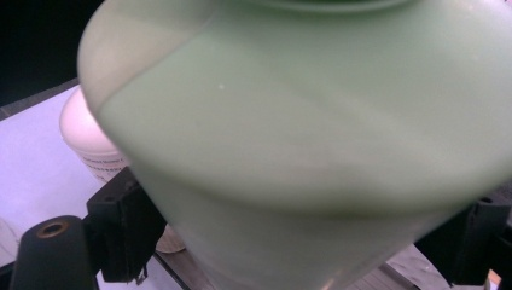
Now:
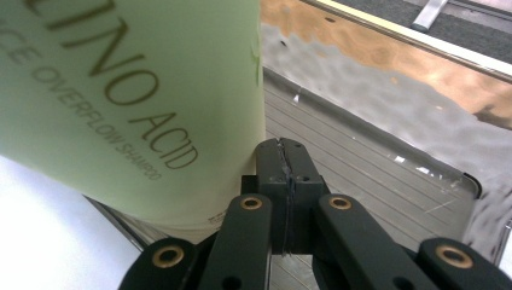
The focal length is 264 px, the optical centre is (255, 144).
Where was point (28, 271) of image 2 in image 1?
out of view
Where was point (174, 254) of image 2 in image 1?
on the gripper
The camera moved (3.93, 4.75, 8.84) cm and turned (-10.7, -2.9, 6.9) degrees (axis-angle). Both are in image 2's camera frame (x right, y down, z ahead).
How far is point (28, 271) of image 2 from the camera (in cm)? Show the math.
Same point in image 1: out of view, so can't triangulate
Depth by eye: about 16.4 cm
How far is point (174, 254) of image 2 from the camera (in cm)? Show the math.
Same point in image 1: it moves with the camera, so can't triangulate
Depth by eye: about 5.8 cm
